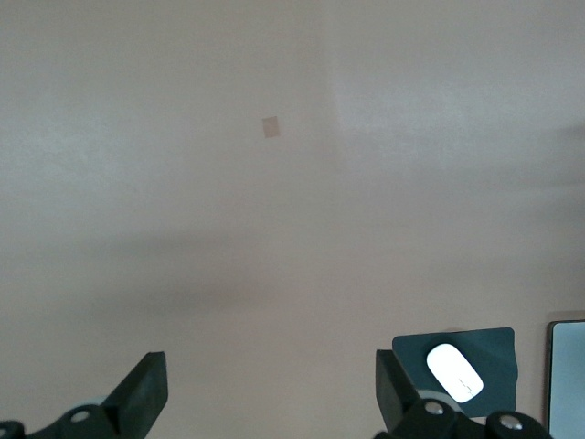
Q1. Check whether the distance from the camera to the spot at (390,182) is below 250 mm. (Y/N)
A1. N

Q2. What's the z-distance of the spot at (179,414) from the camera? No need to be exact.
A2. Depth: 608 mm.

Q3. Need depth of the spot at (483,248) from the camera. No need to be exact.
A3. Roughly 569 mm from the viewpoint.

Q4. From this vantage point, how far off is the spot at (288,271)? No need to be exact.
A4. Looks like 574 mm.

